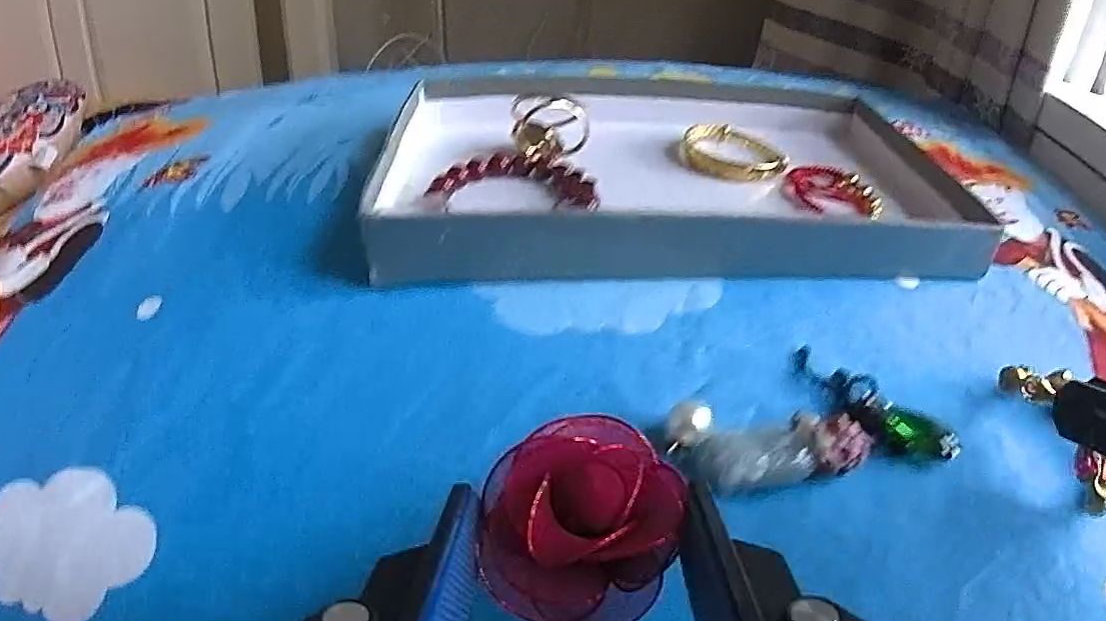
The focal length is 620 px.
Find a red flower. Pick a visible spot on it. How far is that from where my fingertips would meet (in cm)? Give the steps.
Where the fingertips would meet: at (579, 511), depth ≈ 13.1 cm
Red flower: at (581, 502), depth ≈ 10.7 cm
Forward = object depth − fingertip depth = 10.7 − 13.1 = -2.4 cm
Right of the fingertips ≈ 0.0 cm
Down from the fingertips ≈ -0.8 cm
Distance = √(forward² + right² + down²) = √((-2.4)² + 0.0² + (-0.8)²) = 2.5 cm
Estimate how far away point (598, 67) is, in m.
0.446
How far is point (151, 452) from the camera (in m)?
0.169
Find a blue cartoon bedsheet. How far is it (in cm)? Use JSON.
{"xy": [169, 420], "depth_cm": 18.0}
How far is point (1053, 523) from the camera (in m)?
0.162
